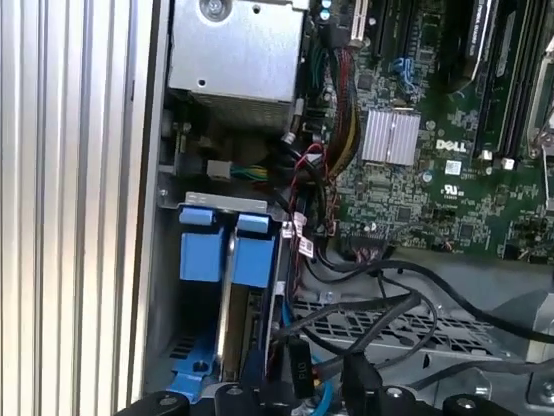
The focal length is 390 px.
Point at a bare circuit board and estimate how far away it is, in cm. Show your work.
Pixel: (484, 200)
Opposite edges: (460, 252), (488, 42)
Size in the image = sqrt((488 - 460)^2 + (252 - 42)^2) = 212 px
Actual size: about 17.1 cm
Distance = focal length * actual size / size in the image = 390 * 17.1 / 212 = 31.5 cm
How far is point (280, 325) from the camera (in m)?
0.261
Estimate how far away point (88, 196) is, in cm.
37.2
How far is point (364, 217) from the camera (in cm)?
34.7
